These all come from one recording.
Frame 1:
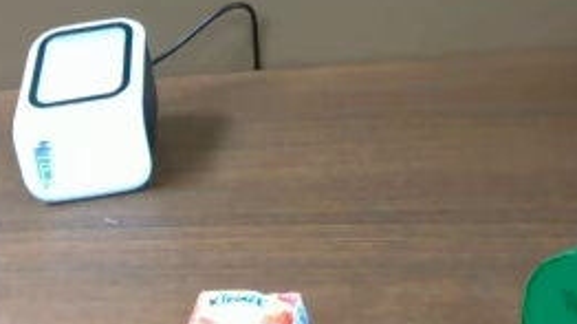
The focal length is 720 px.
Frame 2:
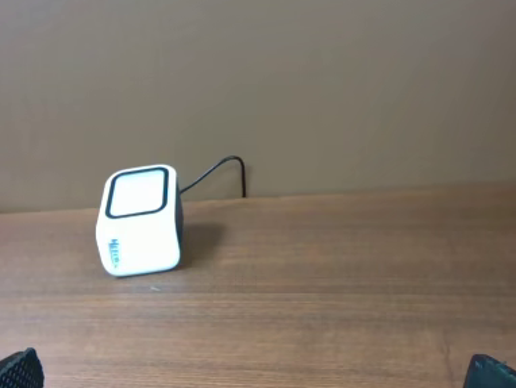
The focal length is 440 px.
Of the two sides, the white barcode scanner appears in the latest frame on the left.
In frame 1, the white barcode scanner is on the left.
